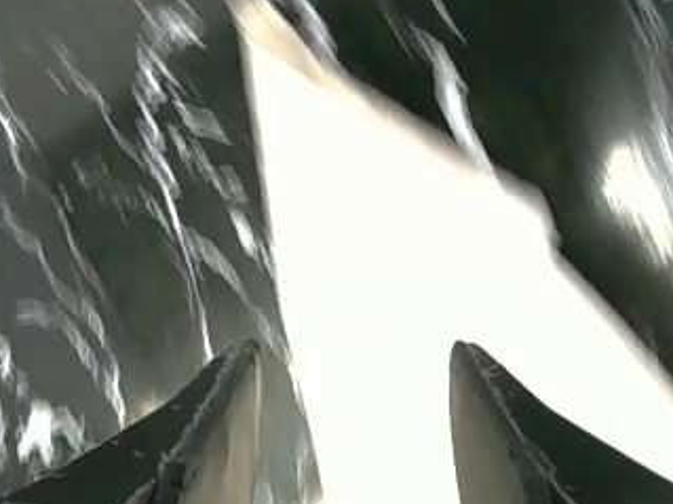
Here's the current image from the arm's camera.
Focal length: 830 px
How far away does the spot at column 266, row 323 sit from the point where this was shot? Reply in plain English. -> Maybe 32.4 cm.
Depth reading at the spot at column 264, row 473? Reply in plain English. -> The camera is 33.9 cm from the spot at column 264, row 473.
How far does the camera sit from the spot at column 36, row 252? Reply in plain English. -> It's roughly 34.4 cm from the lens.
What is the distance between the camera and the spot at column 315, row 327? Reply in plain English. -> Looks like 31.8 cm.
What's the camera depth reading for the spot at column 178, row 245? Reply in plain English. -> Estimated at 32.6 cm.
